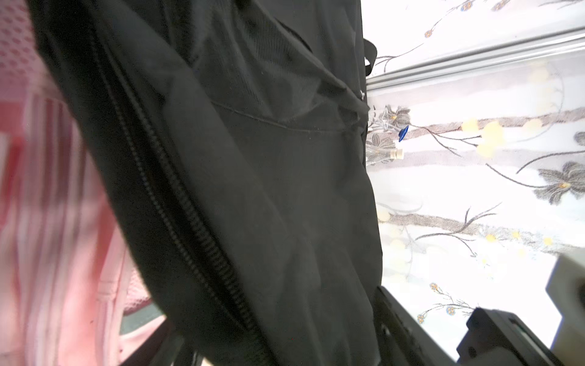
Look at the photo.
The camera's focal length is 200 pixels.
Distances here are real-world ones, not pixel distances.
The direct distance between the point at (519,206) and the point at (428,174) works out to 20 cm.
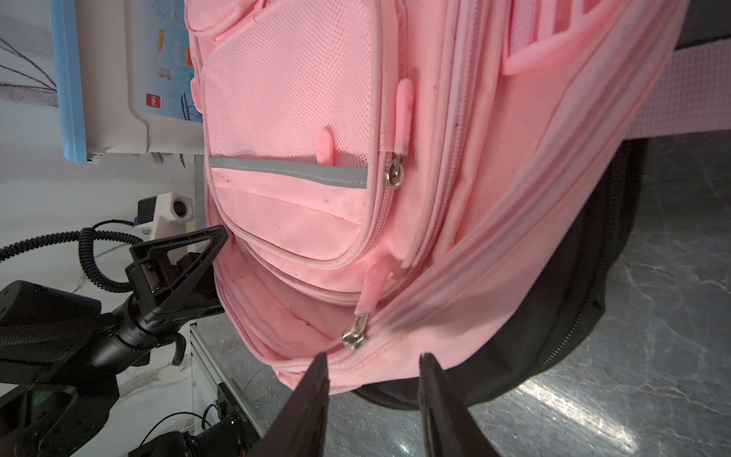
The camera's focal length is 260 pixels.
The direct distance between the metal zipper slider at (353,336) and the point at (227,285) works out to 19 cm.
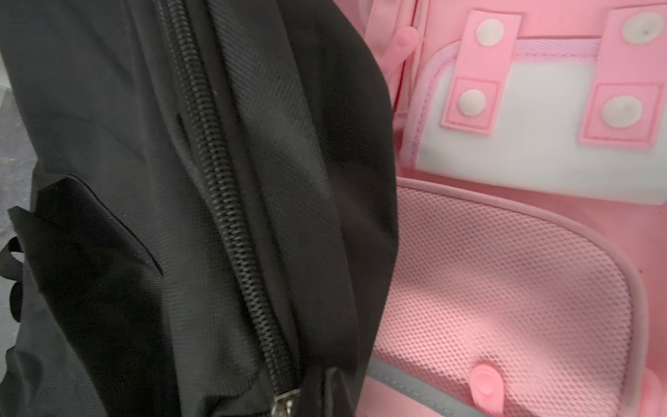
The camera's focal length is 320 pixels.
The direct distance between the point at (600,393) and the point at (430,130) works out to 12 cm.
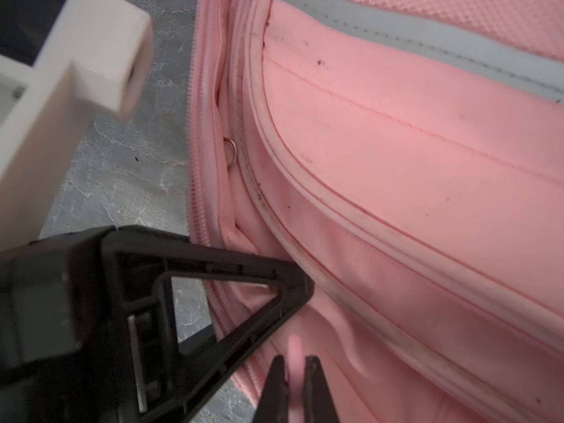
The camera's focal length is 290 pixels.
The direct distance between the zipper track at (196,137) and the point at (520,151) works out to 11 cm.
